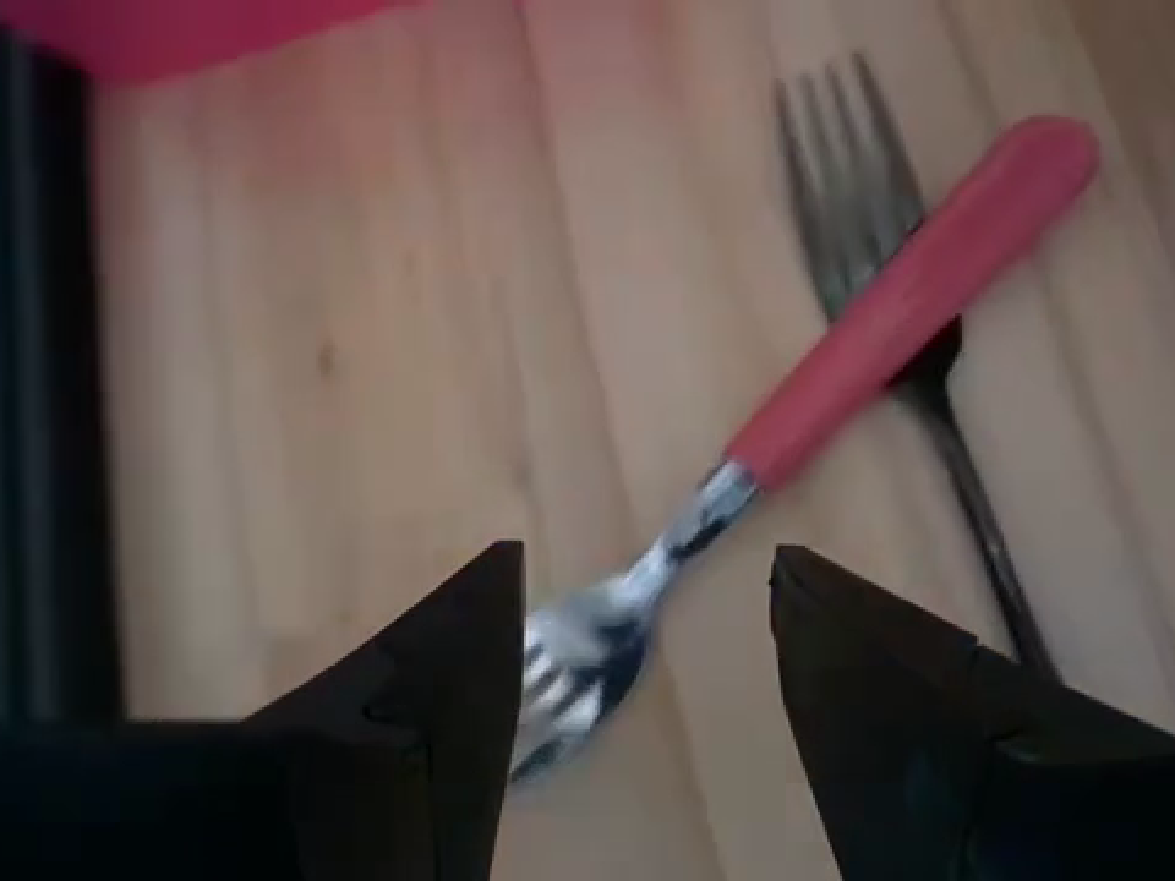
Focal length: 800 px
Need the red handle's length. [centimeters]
9.6 cm.
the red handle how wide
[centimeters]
1.6 cm.
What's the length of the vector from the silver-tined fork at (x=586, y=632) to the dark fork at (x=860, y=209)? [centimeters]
10.7 cm.
